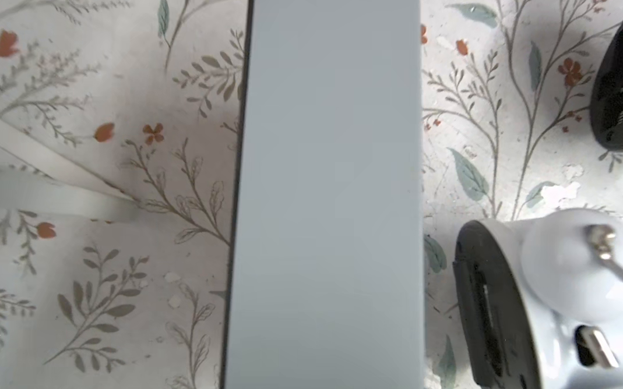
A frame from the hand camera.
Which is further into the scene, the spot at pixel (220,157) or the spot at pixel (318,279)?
spot at pixel (220,157)
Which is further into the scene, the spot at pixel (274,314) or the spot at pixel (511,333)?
spot at pixel (511,333)
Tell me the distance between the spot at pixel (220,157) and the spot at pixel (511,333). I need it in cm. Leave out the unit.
16
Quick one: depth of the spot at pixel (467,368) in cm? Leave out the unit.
20
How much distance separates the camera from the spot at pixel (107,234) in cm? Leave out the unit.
21
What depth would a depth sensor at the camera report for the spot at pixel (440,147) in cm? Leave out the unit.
22
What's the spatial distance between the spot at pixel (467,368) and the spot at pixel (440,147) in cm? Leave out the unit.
11
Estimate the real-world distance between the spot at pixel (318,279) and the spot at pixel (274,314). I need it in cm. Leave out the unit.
1
